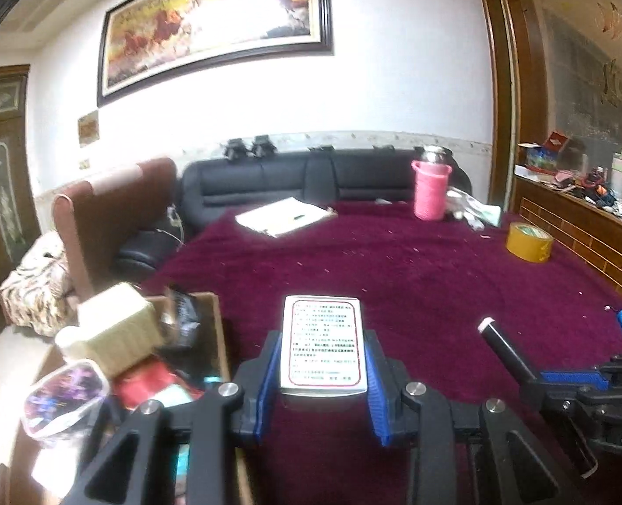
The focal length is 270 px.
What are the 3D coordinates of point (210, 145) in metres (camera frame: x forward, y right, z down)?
(1.674, -0.694, -0.744)

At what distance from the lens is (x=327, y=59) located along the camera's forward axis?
4.715ft

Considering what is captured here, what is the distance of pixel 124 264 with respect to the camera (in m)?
1.11

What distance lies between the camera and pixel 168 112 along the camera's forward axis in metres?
1.56

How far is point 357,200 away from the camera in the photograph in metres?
1.54

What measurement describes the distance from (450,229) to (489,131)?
65.21 inches

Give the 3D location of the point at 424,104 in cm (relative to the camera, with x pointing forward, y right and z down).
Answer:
(152.7, 76.0, -102.4)

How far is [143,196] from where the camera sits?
1349 millimetres

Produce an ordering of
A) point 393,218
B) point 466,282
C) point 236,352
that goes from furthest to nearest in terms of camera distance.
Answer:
point 393,218
point 466,282
point 236,352

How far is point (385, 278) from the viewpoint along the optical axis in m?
0.39

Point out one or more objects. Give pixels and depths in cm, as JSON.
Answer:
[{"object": "black sofa", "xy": [301, 175], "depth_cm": 151.1}, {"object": "maroon tablecloth", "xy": [410, 278], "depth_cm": 38.2}, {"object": "brown chair", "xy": [104, 217], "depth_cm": 103.5}, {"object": "wooden box", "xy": [211, 322], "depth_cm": 24.7}, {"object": "yellow tape roll", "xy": [529, 242], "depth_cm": 40.5}, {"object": "pen", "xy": [298, 216], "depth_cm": 64.5}]

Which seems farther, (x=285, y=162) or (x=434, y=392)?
(x=285, y=162)

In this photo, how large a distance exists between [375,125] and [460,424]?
1.83 metres

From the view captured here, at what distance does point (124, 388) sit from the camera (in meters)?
0.16

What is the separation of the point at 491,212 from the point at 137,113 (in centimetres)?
225.4

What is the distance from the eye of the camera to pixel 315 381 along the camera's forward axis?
0.09 meters

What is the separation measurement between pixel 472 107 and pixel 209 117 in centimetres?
185.9

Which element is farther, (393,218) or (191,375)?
(393,218)
